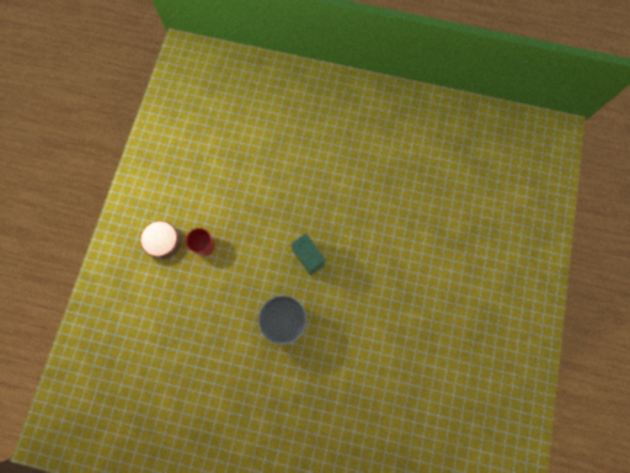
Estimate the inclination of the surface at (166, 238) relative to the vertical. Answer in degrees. 90 deg
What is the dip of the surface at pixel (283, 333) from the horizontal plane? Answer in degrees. 0 deg
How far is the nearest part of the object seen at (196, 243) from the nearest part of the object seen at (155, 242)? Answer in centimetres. 2.5 centimeters
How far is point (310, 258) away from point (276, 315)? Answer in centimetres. 15.8 centimeters
